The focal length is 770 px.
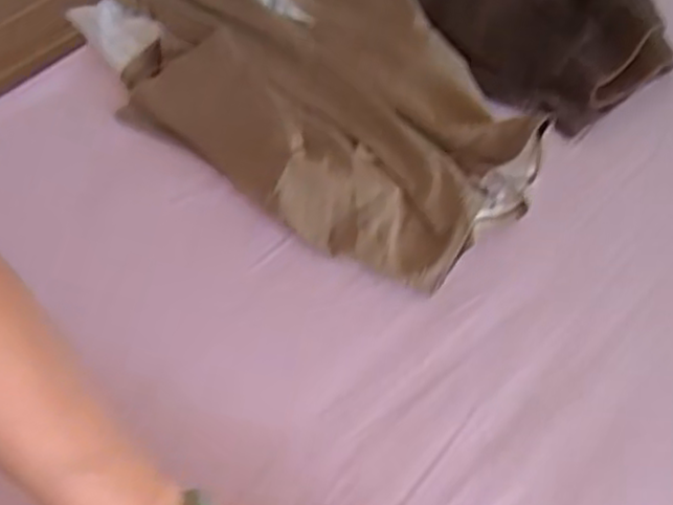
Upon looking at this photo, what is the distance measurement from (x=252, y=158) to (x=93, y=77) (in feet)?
0.566

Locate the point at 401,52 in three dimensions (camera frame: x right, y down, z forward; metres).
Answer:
(0.053, -0.163, 0.615)

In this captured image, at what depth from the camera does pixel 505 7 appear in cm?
63.6

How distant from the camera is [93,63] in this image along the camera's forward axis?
0.664m

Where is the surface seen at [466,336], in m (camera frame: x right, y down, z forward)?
(0.092, 0.058, 0.547)

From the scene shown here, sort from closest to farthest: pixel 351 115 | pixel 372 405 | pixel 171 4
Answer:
1. pixel 372 405
2. pixel 351 115
3. pixel 171 4

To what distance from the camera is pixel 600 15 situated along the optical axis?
61.0 cm

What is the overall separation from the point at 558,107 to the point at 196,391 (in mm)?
343

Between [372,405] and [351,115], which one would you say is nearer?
[372,405]

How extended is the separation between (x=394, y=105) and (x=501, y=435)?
25.2 cm

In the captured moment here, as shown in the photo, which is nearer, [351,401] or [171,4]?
[351,401]

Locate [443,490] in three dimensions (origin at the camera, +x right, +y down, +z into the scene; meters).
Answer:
(0.069, 0.150, 0.510)

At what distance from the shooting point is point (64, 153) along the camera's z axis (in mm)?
640

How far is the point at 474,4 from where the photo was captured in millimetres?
649

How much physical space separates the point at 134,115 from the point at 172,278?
0.147 meters

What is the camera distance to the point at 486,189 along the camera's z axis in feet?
1.894

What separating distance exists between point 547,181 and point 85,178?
36.4cm

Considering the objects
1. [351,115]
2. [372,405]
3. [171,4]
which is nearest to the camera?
[372,405]

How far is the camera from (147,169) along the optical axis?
0.625 metres

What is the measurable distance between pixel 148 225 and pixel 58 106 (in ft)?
0.467

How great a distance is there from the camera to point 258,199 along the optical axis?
0.592 m

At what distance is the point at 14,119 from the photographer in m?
0.653

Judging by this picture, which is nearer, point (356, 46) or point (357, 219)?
point (357, 219)
